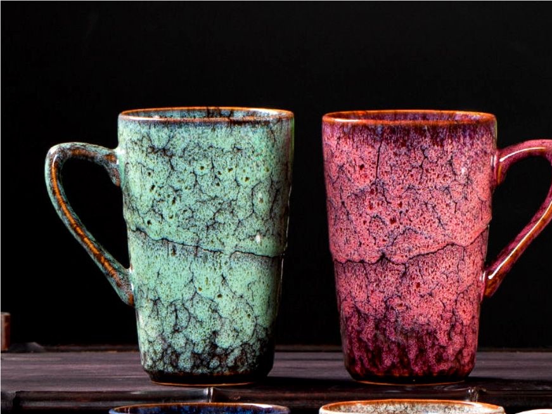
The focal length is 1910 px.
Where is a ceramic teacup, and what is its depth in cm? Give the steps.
Location: (195, 234)
Edge pixels: (180, 108), (214, 382)
Apparent size = sqrt((214 - 180)^2 + (382 - 108)^2) = 276 px
Physical size ≈ 14.2 cm
Depth = focal length * physical size / apparent size = 1910 * 14.2 / 276 = 98.3 cm
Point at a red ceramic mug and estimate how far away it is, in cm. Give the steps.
Location: (419, 236)
Edge pixels: (398, 382), (436, 112)
Apparent size = sqrt((436 - 398)^2 + (382 - 112)^2) = 273 px
Physical size ≈ 14.0 cm
Depth = focal length * physical size / apparent size = 1910 * 14.0 / 273 = 97.9 cm
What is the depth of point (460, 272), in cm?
98.0
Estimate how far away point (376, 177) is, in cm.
96.5
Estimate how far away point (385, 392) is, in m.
0.97
